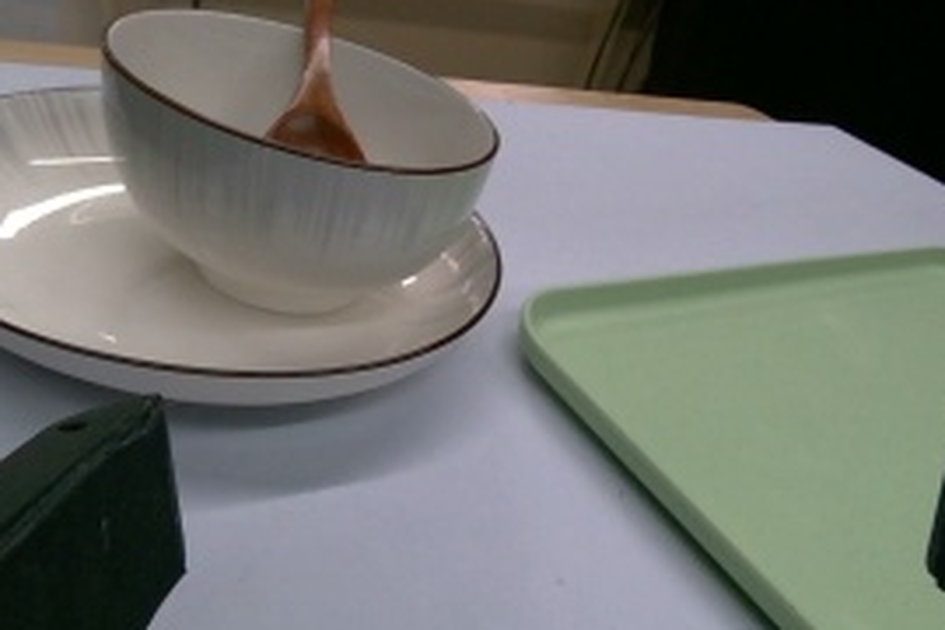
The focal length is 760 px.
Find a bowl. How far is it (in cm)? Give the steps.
Location: (302, 229)
Edge pixels: (108, 121), (466, 219)
Span in the image = sqrt((466 - 108)^2 + (219 - 121)^2) = 371 px
Actual span: about 9.8 cm
Distance = focal length * actual span / span in the image = 760 * 9.8 / 371 = 20.1 cm
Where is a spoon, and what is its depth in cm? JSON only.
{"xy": [313, 131], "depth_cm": 25.2}
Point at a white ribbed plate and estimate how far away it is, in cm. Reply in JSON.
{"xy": [5, 211], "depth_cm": 24.4}
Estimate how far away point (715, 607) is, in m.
0.207
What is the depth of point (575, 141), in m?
0.486
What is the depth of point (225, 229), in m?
0.199
